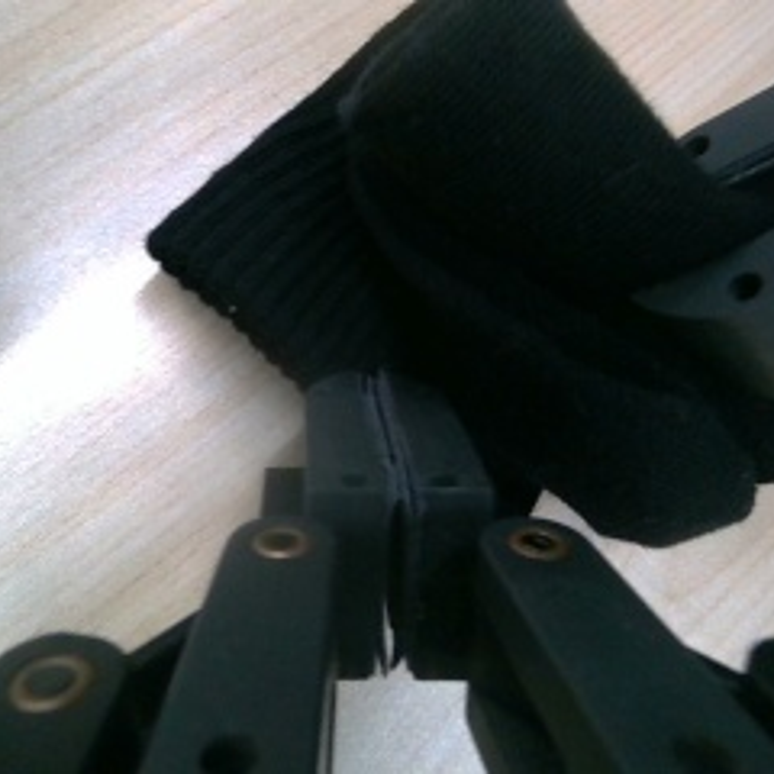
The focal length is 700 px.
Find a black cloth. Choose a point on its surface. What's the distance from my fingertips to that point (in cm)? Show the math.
Where the fingertips would meet: at (363, 433), depth: about 11.4 cm
Black cloth: at (436, 224), depth: about 8.7 cm
Ahead = object depth - fingertip depth = 8.7 - 11.4 = -2.7 cm
Right of the fingertips: about 0.7 cm
Down from the fingertips: about -2.8 cm
Total distance = sqrt(ahead^2 + right^2 + down^2) = sqrt((-2.7)^2 + 0.7^2 + (-2.8)^2) = 4.0 cm
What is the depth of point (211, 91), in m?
0.12
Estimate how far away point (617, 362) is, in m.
0.08
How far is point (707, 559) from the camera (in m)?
0.14
